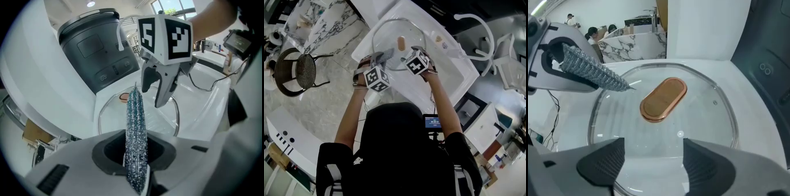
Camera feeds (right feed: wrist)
Comparing the scrubber at (595,73) and the knob at (664,99), the more distant object is the knob.
To grasp the knob at (664,99), the gripper must open about 1.4 in.
